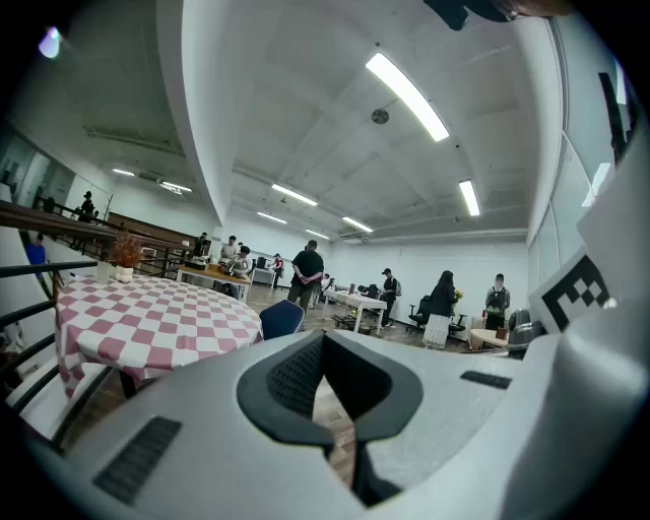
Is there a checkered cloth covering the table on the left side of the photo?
Yes, the table on the left is covered with a checkered cloth.

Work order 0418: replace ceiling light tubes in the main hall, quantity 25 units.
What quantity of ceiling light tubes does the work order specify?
The work order specifies 25 units.

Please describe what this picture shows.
The picture shows a wide-angle view, past a gripper in the foreground, of a large white-walled room with a wooden-look floor, ceiling lights, tables, chairs and several people.

Let me know the depth of point <404, 263>. Use cm. Roughly is fine. Just the number.
484

Between point <317, 147> and the chair at <281, 318>, which is at greater depth?
point <317, 147>

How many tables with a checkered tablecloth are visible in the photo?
One table.

